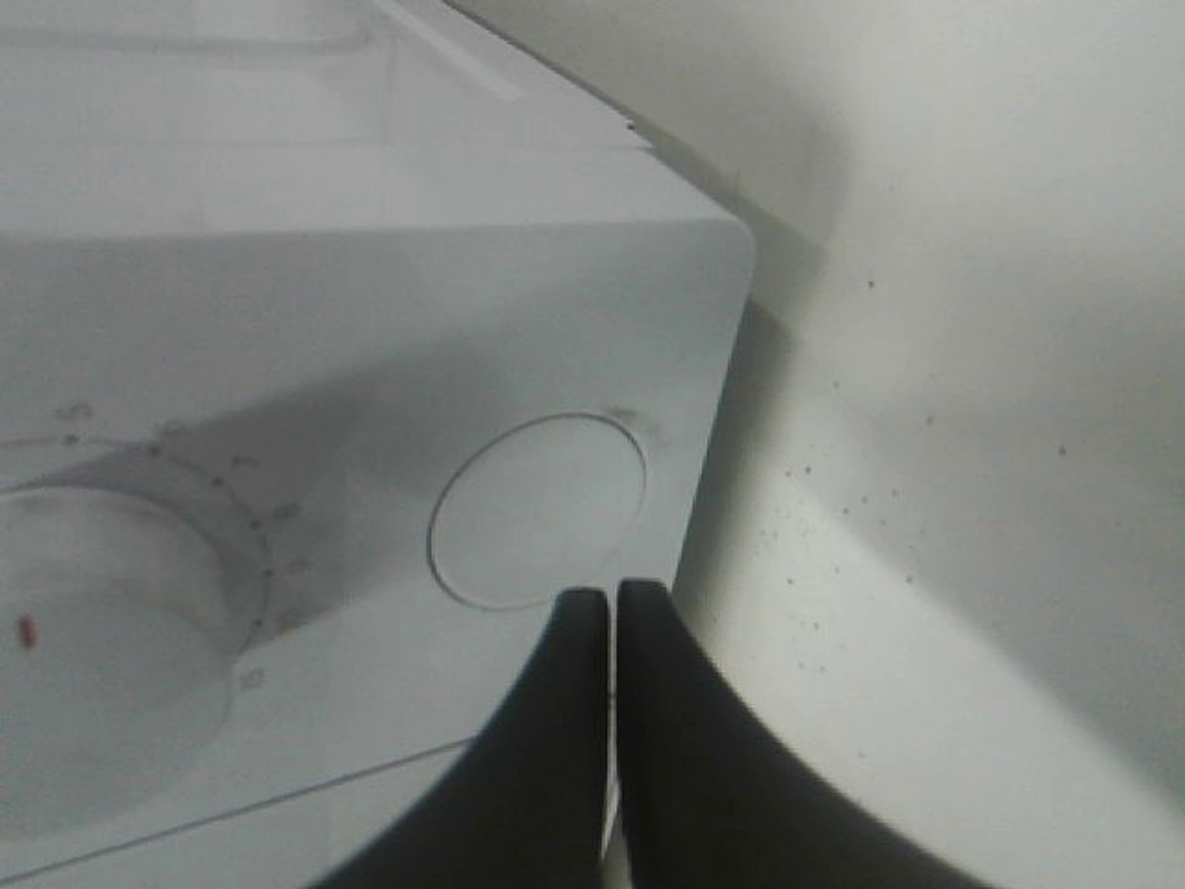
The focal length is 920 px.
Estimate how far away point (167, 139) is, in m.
0.115
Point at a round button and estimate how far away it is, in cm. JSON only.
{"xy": [539, 512], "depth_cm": 13.4}
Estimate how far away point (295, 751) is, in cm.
13.5
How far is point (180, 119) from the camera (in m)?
0.123
